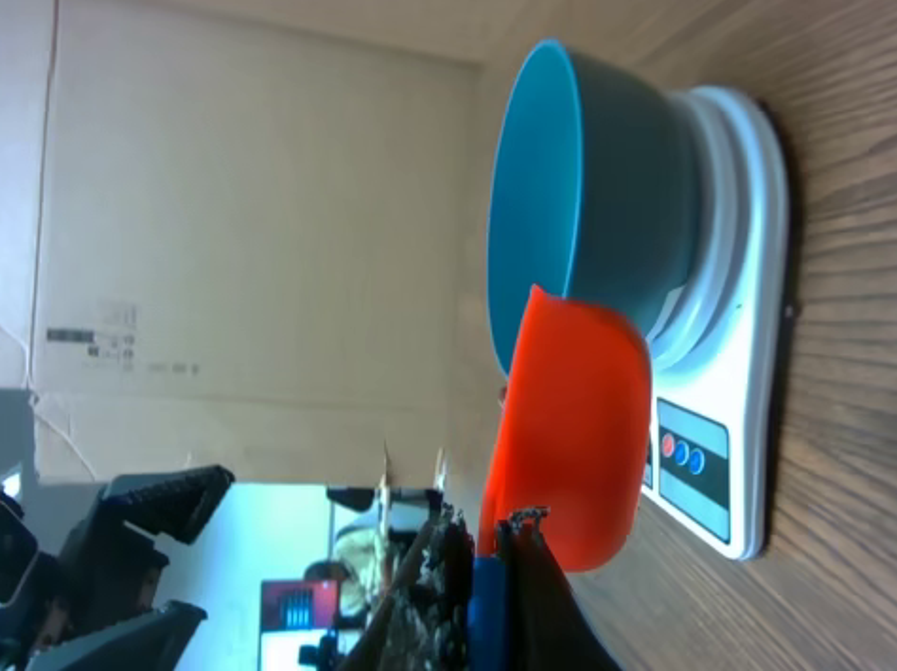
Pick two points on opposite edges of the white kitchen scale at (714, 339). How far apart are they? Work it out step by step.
True size ≈ 20.9 cm
Edge pixels: (697, 536), (736, 94)
Apparent size = √((736 − 697)² + (536 − 94)²) = 444 px
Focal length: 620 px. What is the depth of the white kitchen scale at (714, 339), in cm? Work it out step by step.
Depth = focal length × true size / apparent size = 620 × 20.9 / 444 = 29.2 cm
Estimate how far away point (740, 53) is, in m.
0.313
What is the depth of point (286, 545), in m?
3.278
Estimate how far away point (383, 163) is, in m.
1.042
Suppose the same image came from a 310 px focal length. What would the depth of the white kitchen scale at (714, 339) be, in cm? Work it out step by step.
Depth = focal length × true size / apparent size = 310 × 20.9 / 444 = 14.6 cm
